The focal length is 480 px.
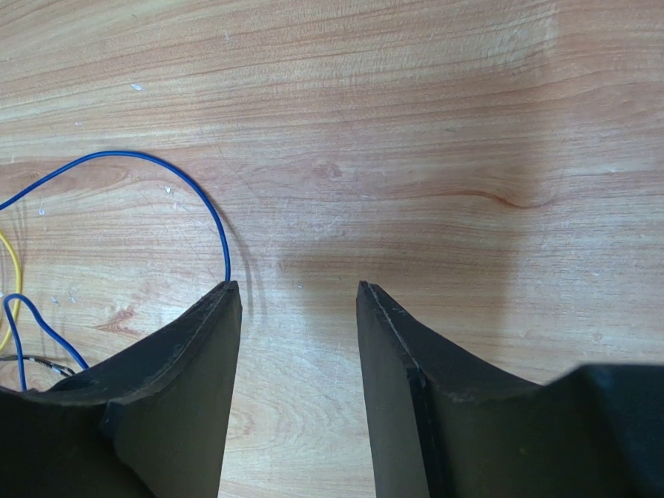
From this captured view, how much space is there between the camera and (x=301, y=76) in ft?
0.51

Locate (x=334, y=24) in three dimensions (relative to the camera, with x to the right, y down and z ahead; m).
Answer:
(0.001, -0.070, 0.148)

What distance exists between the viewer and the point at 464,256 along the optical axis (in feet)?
0.49

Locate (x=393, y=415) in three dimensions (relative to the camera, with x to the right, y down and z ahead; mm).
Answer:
(11, 30, 88)

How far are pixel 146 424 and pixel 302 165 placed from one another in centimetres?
11.2

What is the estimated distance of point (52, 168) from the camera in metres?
0.19

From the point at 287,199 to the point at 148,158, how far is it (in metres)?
0.06

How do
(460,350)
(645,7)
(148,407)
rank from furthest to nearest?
(645,7)
(460,350)
(148,407)

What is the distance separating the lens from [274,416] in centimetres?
18.0

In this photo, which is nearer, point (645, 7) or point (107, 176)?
point (645, 7)

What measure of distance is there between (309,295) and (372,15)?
9.2 centimetres

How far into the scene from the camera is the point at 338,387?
0.556 feet

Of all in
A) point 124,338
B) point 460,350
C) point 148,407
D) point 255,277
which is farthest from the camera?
point 124,338

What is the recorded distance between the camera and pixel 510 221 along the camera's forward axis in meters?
0.14

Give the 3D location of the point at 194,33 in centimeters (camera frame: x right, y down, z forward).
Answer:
(-4.8, -7.6, 16.3)

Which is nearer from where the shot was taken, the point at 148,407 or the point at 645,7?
the point at 148,407

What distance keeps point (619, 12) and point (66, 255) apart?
0.698 feet

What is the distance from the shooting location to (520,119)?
137 mm

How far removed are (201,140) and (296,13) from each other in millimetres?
54

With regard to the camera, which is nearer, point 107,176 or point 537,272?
point 537,272

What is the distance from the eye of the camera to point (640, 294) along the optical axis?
0.14 metres

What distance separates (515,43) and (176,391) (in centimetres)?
12.5

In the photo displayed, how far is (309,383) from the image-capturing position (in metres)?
0.17
